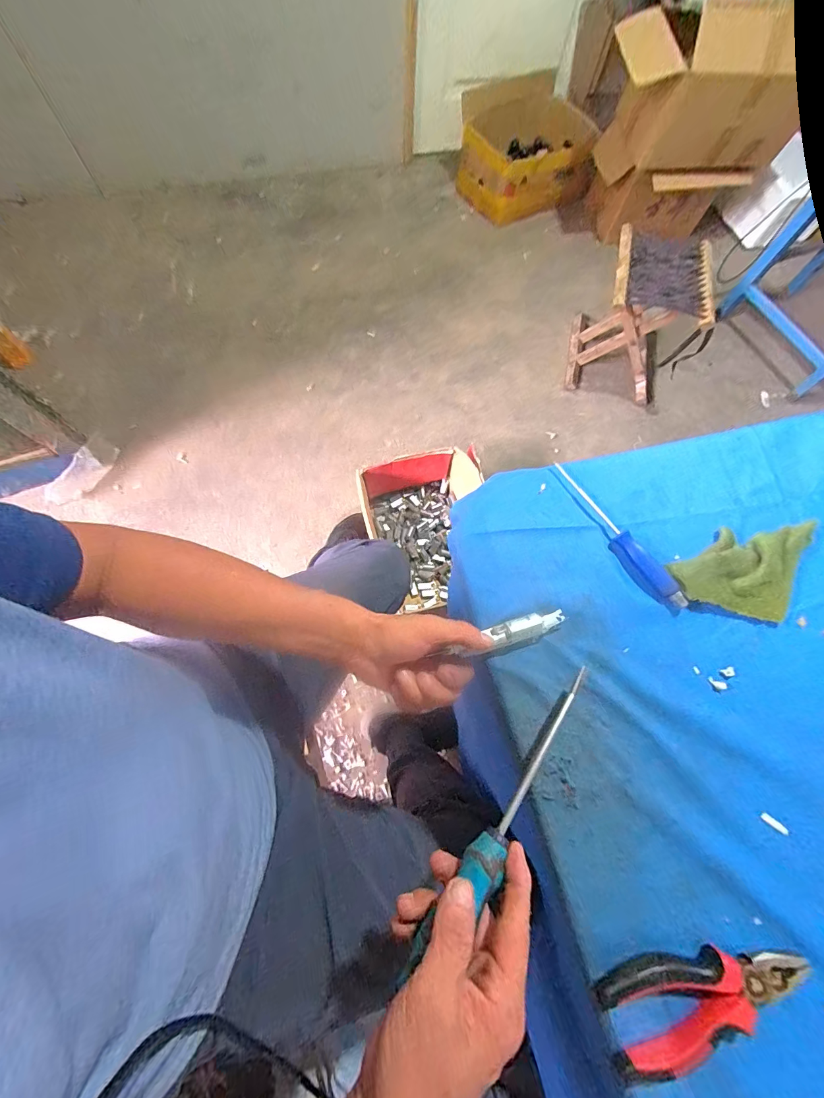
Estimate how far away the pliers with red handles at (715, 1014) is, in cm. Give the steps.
Edges: (603, 1013), (803, 957)
Physical span ≈ 15.0 cm
Apparent span = √((803 - 603)² + (1013 - 957)²) = 208 px
Focal length ≈ 380 px
Distance = focal length × physical span / apparent span = 380 × 15.0 / 208 = 27.4 cm
